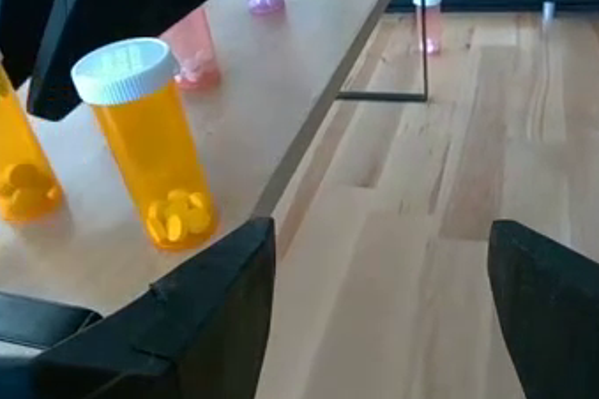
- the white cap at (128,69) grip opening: 2.7 centimetres.
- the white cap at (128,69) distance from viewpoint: 15.6 centimetres.
